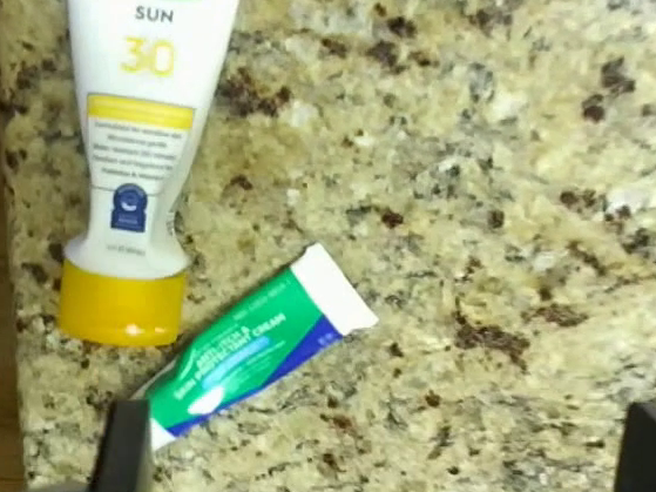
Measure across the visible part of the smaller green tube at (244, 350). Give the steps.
Actual size ≈ 3.5 cm
Edge pixels: (223, 314), (267, 387)
Apparent size = √((267 - 223)² + (387 - 314)²) = 85 px
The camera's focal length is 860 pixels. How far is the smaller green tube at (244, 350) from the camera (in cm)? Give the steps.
Depth = focal length × actual size / apparent size = 860 × 3.5 / 85 = 35.4 cm
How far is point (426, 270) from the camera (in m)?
0.323
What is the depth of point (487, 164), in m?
0.300
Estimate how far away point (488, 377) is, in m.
0.342
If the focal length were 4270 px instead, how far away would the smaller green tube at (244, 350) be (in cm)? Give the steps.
Depth = focal length × actual size / apparent size = 4270 × 3.5 / 85 = 175.8 cm
